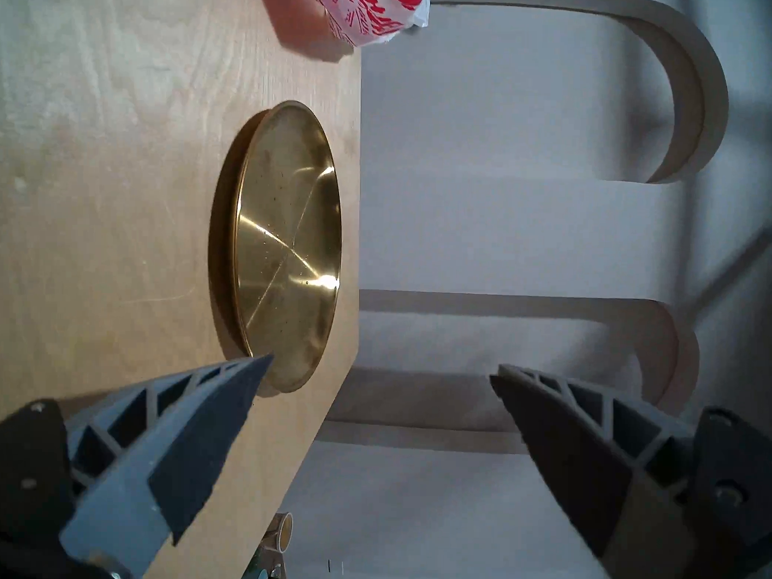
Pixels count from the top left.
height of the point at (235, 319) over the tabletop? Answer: 0 mm
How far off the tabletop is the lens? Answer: 117 mm
